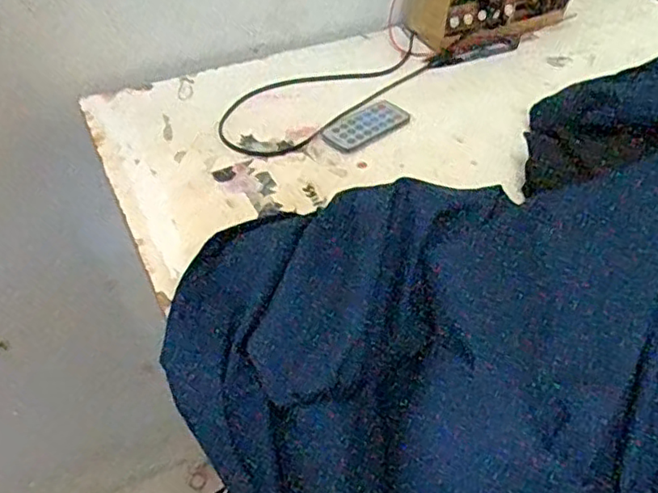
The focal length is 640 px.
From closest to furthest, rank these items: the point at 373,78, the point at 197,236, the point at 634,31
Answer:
the point at 197,236 < the point at 373,78 < the point at 634,31

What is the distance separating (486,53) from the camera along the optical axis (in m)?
0.71

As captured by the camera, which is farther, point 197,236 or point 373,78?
point 373,78

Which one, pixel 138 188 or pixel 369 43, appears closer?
pixel 138 188

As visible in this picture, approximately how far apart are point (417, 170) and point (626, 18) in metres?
0.40

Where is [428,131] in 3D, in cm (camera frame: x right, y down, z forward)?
(9.3, -10.9, 60.5)

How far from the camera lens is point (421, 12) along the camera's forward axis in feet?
2.33

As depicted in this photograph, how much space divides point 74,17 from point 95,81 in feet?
0.21

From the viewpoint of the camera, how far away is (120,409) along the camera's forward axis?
43.63 inches

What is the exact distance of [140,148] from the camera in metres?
0.59

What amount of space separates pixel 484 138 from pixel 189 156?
27.4 cm

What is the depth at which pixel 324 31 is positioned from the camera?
28.43 inches

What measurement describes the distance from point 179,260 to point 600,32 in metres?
0.56

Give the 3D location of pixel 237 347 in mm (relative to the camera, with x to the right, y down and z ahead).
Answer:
(-58, 64, 405)

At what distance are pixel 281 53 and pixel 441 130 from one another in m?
0.22

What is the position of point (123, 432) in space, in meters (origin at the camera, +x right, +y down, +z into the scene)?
(-0.357, 0.323, 1.112)

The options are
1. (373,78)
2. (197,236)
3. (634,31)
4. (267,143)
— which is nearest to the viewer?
(197,236)

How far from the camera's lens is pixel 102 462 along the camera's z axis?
1106mm

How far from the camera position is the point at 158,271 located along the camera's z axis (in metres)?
0.48

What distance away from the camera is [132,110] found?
630mm

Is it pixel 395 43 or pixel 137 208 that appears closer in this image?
pixel 137 208

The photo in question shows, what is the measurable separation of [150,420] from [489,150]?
0.81 m

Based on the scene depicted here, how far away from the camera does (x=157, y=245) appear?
1.666 ft
